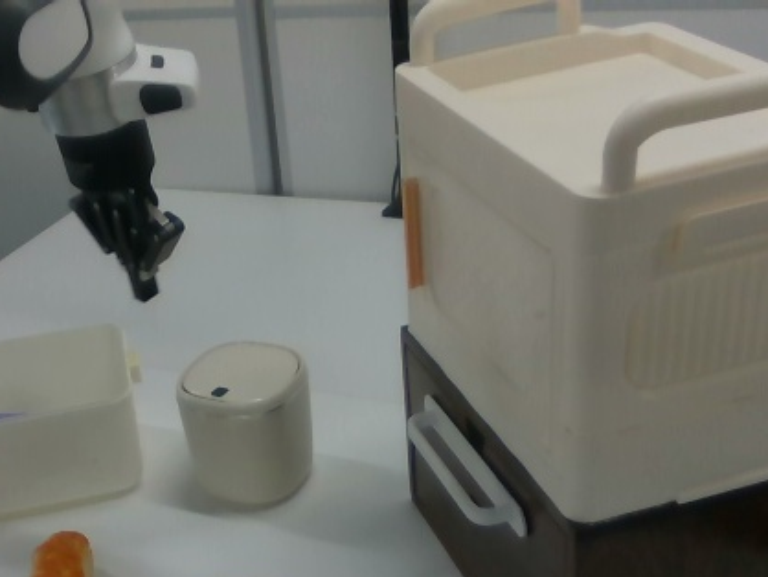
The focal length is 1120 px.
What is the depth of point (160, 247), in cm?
93.2
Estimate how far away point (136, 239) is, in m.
0.96
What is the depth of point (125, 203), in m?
0.93
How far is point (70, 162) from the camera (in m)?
0.90
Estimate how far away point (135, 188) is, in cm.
91.3
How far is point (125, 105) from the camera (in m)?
0.86
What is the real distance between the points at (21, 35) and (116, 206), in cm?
21.2
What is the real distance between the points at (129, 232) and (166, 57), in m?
0.15
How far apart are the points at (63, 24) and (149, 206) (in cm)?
19.1
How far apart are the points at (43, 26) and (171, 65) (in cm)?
14.2
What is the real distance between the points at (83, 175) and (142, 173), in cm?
4.8
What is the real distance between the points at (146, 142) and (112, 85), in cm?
6.9
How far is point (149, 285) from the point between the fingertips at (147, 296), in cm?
2.4
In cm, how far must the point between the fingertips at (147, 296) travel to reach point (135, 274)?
3.5
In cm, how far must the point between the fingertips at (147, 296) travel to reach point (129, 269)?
3.7
